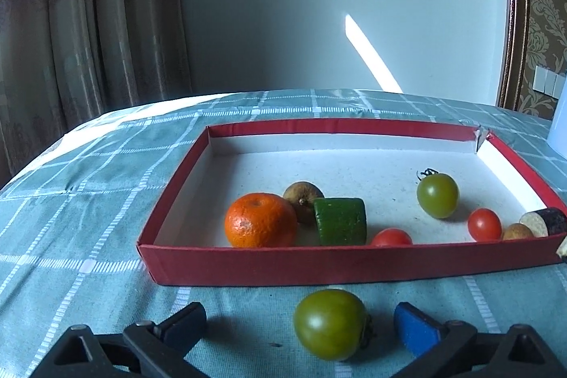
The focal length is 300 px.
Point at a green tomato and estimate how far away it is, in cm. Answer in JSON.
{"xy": [330, 325], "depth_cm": 12.2}
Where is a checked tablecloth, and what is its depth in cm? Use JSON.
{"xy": [87, 204], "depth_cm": 24.6}
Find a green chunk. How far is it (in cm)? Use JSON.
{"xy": [342, 222], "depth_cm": 17.5}
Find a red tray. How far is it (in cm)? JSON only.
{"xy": [350, 260], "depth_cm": 15.4}
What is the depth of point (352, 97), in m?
0.499
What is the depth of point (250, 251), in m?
0.149
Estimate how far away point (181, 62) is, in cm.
105.2
